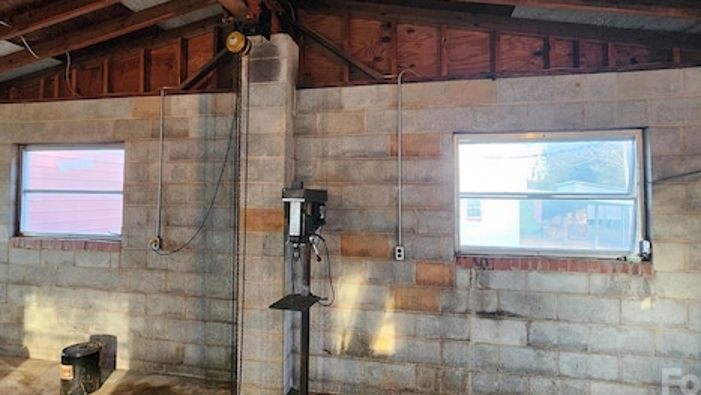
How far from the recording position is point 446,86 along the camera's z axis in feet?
9.78

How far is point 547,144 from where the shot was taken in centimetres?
292

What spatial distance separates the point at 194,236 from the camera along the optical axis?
3.31 m

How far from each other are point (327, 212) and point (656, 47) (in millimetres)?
2573

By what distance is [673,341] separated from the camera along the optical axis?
270 cm

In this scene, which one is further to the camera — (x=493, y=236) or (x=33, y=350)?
(x=33, y=350)

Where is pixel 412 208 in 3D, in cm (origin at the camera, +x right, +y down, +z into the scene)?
(46, 8, 301)

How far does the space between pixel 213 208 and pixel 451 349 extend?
84.6 inches

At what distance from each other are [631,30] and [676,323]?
1991 mm

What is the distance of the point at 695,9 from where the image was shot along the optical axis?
247 cm

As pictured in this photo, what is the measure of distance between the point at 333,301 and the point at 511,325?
4.21ft

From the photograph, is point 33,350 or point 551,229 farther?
point 33,350

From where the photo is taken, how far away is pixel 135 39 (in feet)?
11.4

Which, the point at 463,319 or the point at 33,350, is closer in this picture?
the point at 463,319

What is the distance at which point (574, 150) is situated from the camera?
9.46 ft

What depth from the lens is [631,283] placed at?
275 cm

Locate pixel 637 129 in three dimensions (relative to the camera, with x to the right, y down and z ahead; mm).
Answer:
(1954, -466, 2791)

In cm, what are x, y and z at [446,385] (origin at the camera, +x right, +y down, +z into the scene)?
(69, 135, 296)

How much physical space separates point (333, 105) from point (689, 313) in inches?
110

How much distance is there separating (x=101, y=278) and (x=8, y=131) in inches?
66.9

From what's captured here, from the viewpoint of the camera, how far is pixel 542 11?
2826mm
